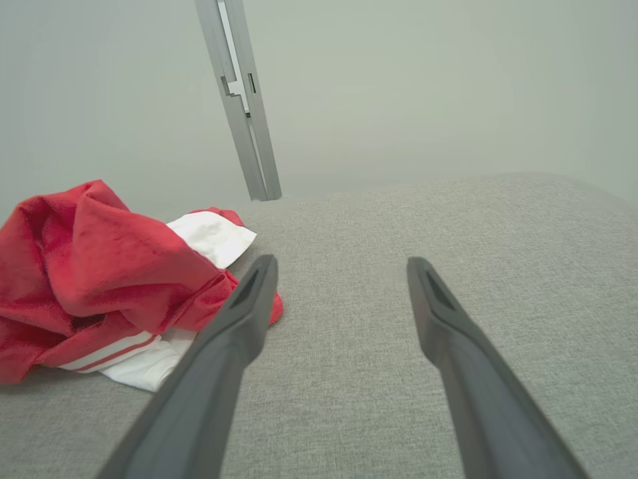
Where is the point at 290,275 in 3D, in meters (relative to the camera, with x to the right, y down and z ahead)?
(-0.025, 0.032, 0.293)

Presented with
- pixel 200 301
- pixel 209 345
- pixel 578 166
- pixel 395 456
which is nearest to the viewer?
pixel 209 345

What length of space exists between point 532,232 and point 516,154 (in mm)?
495

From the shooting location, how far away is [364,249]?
313 mm

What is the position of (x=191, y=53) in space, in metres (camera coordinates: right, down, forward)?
(-0.240, -0.350, 0.617)

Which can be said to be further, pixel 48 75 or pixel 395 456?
pixel 48 75

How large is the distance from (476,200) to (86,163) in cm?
79.3

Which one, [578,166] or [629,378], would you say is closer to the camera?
[629,378]

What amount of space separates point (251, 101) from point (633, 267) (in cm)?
64.1

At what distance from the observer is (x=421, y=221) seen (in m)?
0.347

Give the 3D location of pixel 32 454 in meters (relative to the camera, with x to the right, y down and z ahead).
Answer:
(-0.169, 0.127, 0.189)

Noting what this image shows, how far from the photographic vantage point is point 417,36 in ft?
1.947

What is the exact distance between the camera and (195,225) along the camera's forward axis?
294 millimetres

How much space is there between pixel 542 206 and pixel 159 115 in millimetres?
695

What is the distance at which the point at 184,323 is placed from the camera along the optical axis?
0.225m

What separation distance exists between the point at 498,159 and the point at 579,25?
276 mm

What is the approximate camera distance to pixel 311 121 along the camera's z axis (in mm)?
678

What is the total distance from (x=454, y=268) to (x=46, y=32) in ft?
2.674

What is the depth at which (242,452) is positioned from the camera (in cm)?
17.7

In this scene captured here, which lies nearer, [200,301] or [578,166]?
[200,301]

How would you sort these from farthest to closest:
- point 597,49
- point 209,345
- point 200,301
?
point 597,49
point 200,301
point 209,345

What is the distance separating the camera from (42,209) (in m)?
0.193

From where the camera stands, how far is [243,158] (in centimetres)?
72.4
